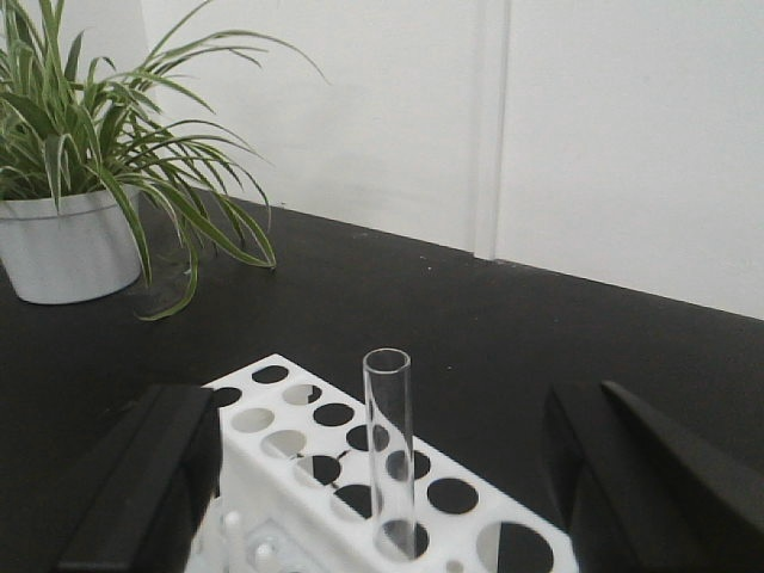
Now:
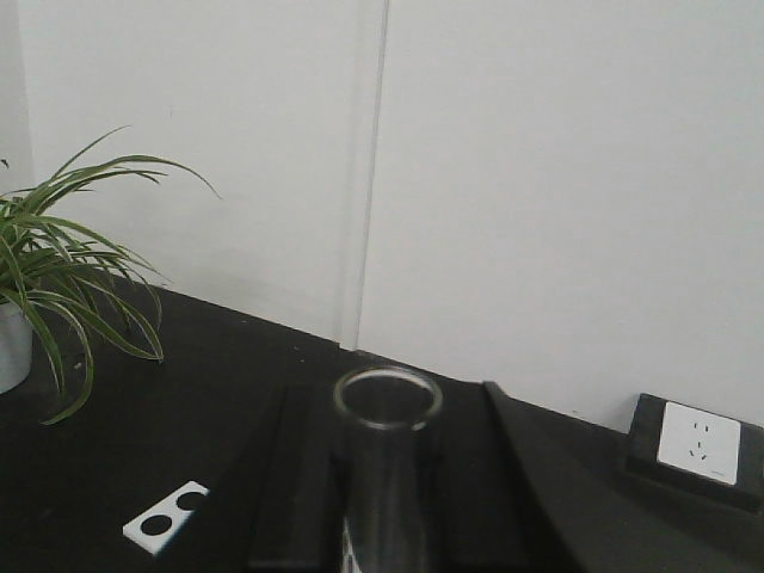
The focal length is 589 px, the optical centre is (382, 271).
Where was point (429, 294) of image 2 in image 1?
[587, 178]
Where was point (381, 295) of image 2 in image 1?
[524, 187]
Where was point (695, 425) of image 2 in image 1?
out of view
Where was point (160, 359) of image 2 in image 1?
[272, 266]
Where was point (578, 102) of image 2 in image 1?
out of view
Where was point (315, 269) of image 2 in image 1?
[442, 164]
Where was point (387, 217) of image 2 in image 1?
[530, 83]
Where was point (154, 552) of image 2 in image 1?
hidden
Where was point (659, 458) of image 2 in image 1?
out of view
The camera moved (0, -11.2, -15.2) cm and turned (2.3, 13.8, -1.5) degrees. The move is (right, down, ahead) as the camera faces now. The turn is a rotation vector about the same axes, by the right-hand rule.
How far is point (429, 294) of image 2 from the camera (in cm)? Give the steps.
In image 1: (587, 178)
Lens distortion: small
Corrected for the turn = (587, 178) rotated by (-2.3, -13.8, 1.5) degrees = (439, 210)
Parallax in y = 210 − 294 = -84 px
Pixels from centre = 210 − 271 = -61 px
Depth = (focal length × move down − pixels from centre × move ahead) / parallax = (589 × (-11.2) − (-61) × (-15.2)) / (-84) = (-6596.8 − 927.2) / (-84) = -7524 / (-84) = 89.6 cm
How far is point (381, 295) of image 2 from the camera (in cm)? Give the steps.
In image 1: (524, 187)
Lens distortion: small
Corrected for the turn = (524, 187) rotated by (-2.3, -13.8, 1.5) degrees = (381, 215)
Parallax in y = 215 − 295 = -80 px
Pixels from centre = 215 − 271 = -56 px
Depth = (focal length × move down − pixels from centre × move ahead) / parallax = (589 × (-11.2) − (-56) × (-15.2)) / (-80) = (-6596.8 − 851.2) / (-80) = -7448 / (-80) = 93.1 cm
